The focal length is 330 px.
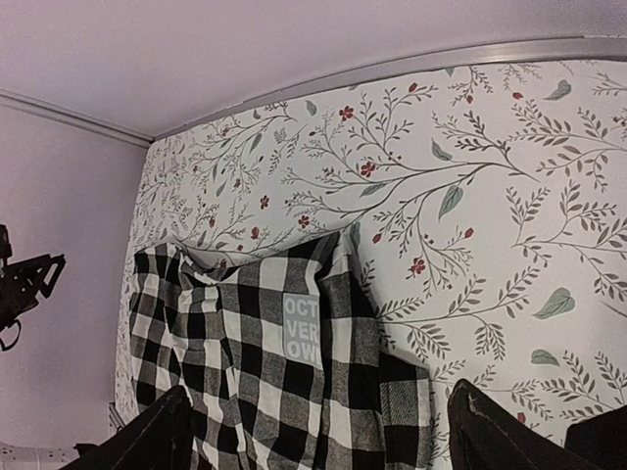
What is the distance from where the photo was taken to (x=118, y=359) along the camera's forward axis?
0.703 meters

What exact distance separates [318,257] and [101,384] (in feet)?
2.658

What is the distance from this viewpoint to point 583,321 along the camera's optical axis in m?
0.174

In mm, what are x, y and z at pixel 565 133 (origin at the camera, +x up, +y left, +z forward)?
(76, -191, 198)

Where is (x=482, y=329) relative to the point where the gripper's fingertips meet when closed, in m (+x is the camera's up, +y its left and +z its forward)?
(-0.020, -0.124, 0.129)

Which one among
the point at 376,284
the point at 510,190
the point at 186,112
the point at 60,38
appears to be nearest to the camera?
the point at 510,190

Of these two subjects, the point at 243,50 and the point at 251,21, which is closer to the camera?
the point at 251,21

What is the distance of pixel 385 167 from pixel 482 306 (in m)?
0.151

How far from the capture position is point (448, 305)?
243 millimetres

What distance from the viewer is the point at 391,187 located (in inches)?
11.60

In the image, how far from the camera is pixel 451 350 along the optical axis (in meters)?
0.235

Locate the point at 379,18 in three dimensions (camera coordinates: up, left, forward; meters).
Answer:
(0.198, -0.059, 0.260)

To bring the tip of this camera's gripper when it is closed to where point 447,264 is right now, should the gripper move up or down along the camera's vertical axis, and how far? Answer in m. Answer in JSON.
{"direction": "up", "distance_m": 0.027}

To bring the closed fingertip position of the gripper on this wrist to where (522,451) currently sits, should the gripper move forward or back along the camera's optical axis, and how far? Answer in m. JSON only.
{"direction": "back", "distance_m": 0.042}

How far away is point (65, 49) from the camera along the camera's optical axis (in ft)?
1.137

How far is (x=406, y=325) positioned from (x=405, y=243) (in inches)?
2.73

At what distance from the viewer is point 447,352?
0.236 m

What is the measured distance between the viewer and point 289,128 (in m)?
0.398

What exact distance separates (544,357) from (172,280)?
1.686 feet

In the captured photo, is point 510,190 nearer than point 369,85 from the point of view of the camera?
Yes

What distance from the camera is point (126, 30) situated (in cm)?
31.4

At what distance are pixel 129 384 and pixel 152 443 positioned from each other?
0.753 meters

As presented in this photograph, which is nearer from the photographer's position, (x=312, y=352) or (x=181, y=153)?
(x=312, y=352)

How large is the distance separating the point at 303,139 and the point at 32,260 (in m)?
0.425

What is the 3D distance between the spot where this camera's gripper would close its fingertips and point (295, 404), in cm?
25.0

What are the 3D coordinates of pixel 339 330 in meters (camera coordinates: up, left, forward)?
(-0.085, -0.021, 0.284)

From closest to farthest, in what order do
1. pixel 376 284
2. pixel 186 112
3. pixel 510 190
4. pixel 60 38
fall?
pixel 510 190
pixel 376 284
pixel 60 38
pixel 186 112
